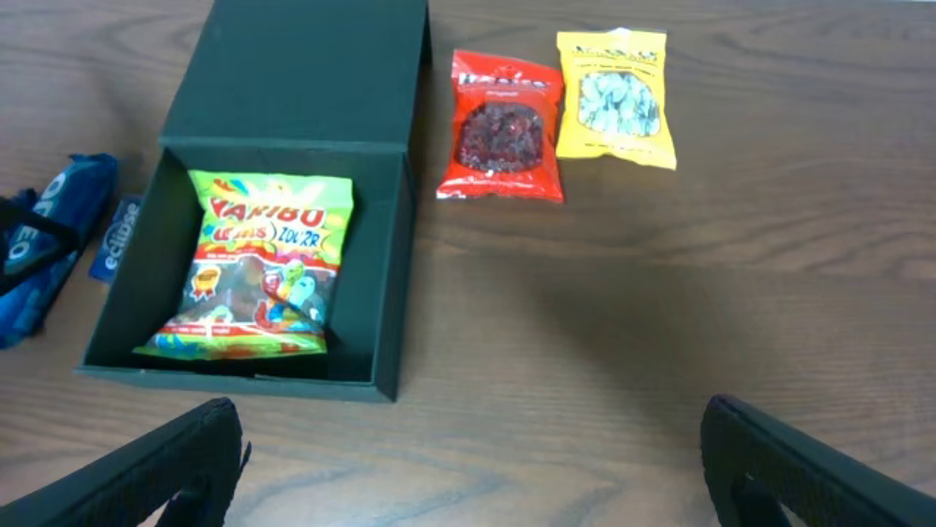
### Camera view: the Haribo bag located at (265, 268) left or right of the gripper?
Left, that's it.

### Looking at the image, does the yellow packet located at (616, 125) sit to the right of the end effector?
Yes.

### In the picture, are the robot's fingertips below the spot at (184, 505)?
No.

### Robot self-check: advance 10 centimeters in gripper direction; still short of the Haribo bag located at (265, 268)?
Yes.

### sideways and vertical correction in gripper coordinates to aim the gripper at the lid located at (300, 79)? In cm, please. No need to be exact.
To center the lid located at (300, 79) on the tool axis, the gripper moves 14 centimeters left and 4 centimeters up.

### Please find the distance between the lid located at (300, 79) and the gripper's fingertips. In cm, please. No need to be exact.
38 centimeters away.

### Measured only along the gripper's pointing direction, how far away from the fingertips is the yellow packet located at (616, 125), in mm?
About 386 millimeters, forward only.

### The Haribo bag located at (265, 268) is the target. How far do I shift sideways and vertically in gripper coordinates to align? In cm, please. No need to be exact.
It's 17 centimeters left and 10 centimeters down in the gripper's frame.

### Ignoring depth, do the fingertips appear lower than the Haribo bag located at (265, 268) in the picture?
Yes.

